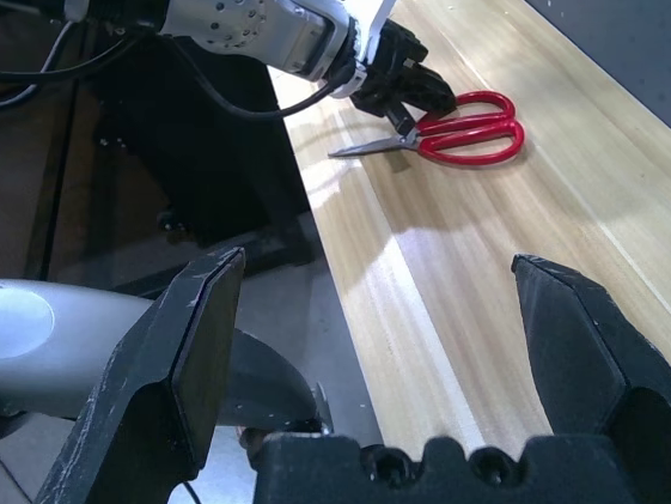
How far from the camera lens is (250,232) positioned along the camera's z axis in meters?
1.196

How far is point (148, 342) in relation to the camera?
0.085 meters

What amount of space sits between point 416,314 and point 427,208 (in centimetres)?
9.3

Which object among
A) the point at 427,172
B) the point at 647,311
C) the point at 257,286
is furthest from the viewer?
the point at 257,286

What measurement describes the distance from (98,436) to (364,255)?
0.966 ft

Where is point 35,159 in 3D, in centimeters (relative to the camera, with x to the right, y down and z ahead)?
(-97.8, -30.0, 153.1)

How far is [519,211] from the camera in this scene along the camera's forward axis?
35.3 cm

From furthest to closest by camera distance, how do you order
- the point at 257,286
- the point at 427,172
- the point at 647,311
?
the point at 257,286 → the point at 427,172 → the point at 647,311

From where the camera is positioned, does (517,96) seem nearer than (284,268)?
Yes

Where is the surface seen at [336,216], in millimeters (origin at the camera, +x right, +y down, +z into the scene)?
(1, -29, 383)

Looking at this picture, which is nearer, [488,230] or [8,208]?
[488,230]

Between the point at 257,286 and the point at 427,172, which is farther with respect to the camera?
the point at 257,286

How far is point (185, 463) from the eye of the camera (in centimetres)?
8.9

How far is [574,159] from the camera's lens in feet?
1.220

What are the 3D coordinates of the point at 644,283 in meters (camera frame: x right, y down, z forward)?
(0.199, 0.020, 0.302)

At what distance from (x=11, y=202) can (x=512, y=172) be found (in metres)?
1.525

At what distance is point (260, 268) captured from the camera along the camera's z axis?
3.654 ft

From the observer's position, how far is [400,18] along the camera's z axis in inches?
21.23

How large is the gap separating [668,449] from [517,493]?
0.116ft

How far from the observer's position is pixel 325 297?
3.514ft

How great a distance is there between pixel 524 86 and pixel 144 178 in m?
1.226

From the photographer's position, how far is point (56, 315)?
33.6 centimetres

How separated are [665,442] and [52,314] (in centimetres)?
36.3
